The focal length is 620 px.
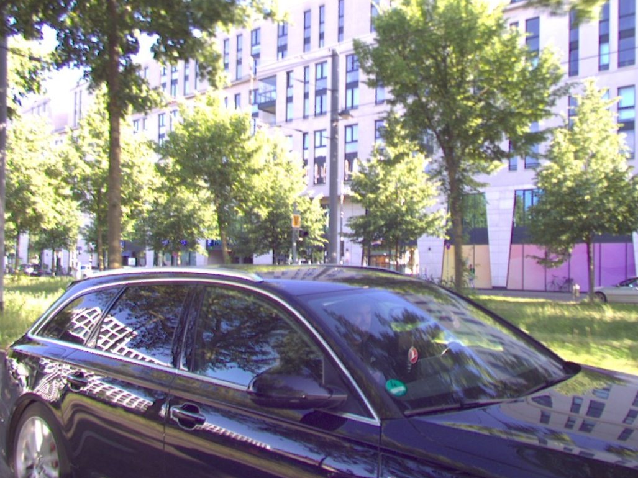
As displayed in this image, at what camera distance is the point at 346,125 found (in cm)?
5108

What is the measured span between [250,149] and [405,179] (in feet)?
39.8

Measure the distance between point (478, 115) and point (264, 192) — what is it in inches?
407

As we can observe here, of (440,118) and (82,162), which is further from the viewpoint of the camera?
(82,162)

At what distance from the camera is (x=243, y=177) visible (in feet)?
85.6

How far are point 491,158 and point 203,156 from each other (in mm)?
10877

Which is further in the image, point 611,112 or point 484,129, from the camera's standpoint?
point 611,112

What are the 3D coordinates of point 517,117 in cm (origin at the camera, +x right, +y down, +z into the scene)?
(616, -366, 1929)

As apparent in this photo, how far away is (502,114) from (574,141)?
11252mm

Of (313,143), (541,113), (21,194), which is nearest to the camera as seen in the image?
(541,113)

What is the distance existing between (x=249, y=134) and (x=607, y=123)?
15473 millimetres

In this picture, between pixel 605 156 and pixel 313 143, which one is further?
pixel 313 143

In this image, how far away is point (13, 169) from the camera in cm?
3783

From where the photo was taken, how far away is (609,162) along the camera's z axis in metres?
26.0

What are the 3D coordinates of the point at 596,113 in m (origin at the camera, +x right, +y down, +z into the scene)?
(11.90, -5.24, 26.63)

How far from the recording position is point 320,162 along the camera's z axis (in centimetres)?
5262

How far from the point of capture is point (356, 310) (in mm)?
3923

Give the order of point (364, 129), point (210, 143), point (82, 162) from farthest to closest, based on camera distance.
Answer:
point (364, 129), point (82, 162), point (210, 143)

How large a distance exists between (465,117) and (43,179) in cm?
2816

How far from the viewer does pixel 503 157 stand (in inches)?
742

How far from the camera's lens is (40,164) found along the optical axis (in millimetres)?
38325

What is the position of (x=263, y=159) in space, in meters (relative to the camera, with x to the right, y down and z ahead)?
(-2.38, -3.35, 26.77)

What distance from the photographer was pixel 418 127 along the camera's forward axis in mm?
20303
